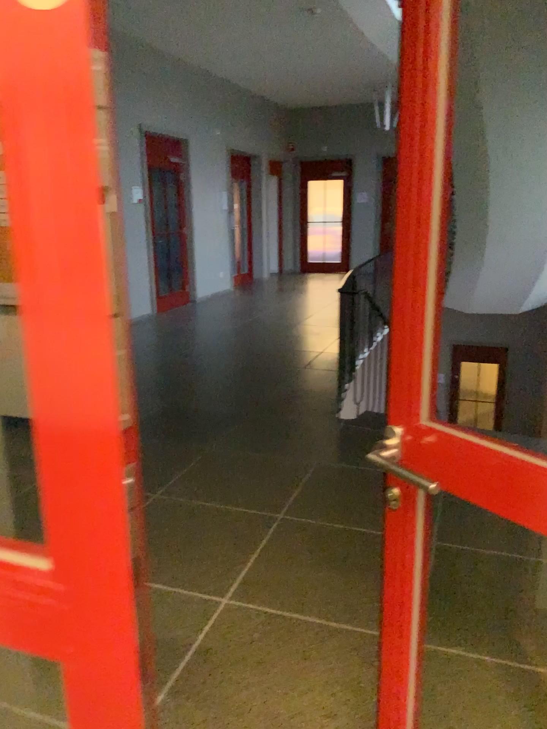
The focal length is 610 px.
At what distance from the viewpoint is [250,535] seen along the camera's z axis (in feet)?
9.01

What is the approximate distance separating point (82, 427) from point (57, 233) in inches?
6.4

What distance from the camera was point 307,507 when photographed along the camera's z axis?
301cm

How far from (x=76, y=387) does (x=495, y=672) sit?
6.35ft

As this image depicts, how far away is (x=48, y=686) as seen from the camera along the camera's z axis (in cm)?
182

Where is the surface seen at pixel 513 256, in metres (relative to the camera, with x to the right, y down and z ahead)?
(0.73, -0.30, 1.83)

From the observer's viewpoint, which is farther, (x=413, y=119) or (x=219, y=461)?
(x=219, y=461)

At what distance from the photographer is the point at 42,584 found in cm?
60

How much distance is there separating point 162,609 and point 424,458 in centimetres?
156

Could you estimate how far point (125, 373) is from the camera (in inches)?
21.3

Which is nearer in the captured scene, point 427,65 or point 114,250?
point 114,250

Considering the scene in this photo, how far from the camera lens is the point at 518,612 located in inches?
87.0

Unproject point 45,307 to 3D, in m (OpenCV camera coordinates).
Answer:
(-0.18, -0.04, 0.49)

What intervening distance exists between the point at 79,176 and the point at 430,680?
194 cm

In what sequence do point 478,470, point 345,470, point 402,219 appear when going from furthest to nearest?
point 345,470 > point 402,219 > point 478,470

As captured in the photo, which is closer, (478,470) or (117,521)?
(117,521)

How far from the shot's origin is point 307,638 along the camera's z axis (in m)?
2.09

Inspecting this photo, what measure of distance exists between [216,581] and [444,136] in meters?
1.96

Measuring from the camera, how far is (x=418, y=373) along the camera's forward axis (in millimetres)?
1015

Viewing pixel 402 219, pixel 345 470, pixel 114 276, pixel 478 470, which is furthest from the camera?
pixel 345 470

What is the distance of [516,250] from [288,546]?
1566mm

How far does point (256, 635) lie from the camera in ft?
6.89

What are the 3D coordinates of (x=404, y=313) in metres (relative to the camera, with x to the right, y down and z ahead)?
(0.22, -0.07, 1.00)
